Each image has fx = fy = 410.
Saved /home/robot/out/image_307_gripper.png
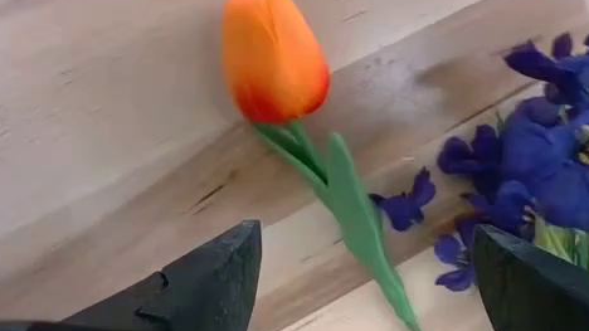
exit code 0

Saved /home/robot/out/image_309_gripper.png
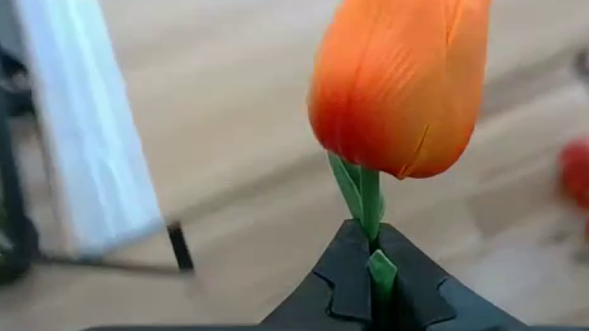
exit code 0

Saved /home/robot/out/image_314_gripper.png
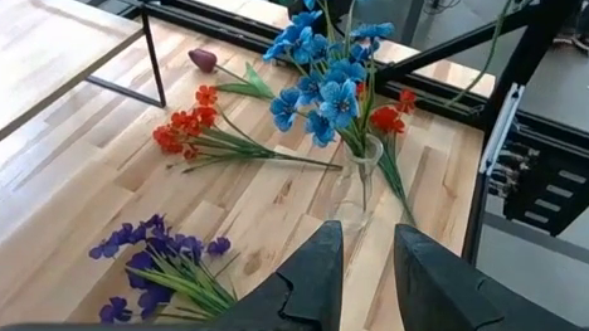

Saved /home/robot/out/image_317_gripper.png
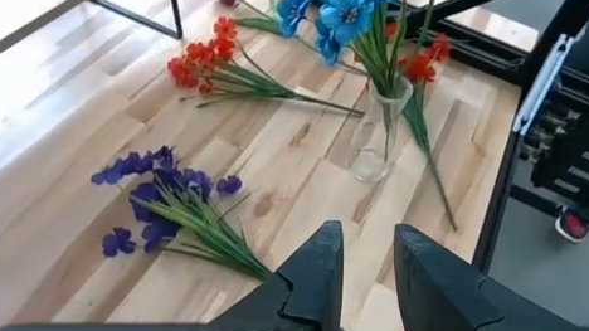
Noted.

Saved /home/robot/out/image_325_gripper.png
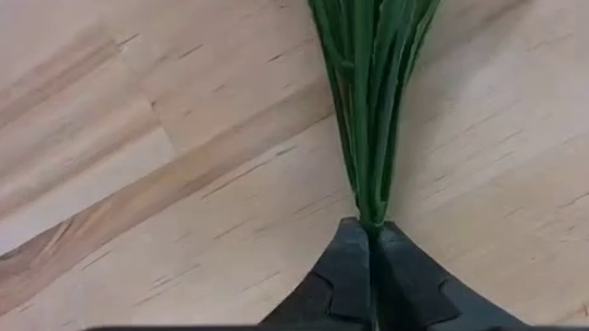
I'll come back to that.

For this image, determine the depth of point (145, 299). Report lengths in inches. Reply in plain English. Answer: Around 3.8 inches.
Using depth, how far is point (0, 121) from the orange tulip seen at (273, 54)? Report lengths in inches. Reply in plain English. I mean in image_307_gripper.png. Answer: It's about 4.0 inches.
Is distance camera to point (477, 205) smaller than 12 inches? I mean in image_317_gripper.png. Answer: No
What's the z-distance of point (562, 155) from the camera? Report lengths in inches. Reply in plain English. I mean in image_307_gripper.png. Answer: Looks like 4.6 inches.
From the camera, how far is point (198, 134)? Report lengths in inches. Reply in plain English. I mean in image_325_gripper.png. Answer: Estimated at 3.5 inches.
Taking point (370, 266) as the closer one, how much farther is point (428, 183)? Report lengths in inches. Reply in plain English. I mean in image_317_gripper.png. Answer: Something like 2.8 inches.
